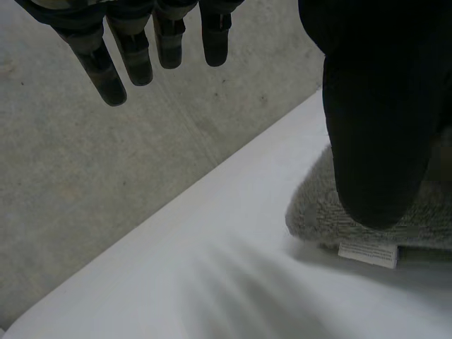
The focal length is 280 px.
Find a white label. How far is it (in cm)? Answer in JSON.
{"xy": [367, 253], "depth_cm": 22.0}
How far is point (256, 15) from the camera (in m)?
0.726
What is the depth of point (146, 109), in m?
0.636
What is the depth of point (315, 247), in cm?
26.7
